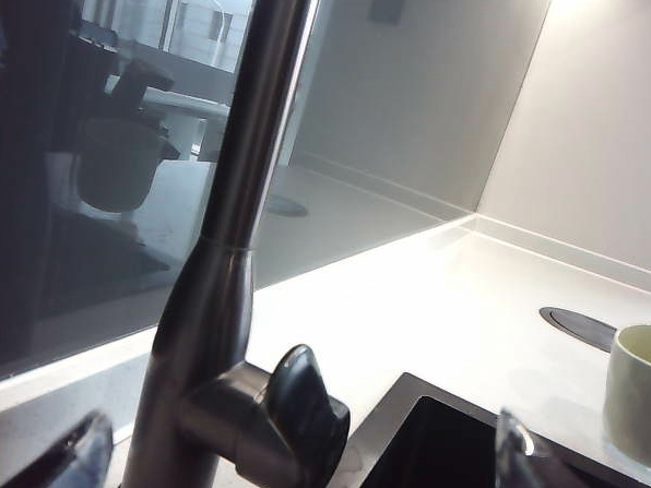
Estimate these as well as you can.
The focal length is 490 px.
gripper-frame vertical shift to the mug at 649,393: Down: 22.2 cm
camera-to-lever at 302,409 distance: 15.6 cm
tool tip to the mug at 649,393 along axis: 21.8 cm
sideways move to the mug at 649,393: Right: 24.3 cm
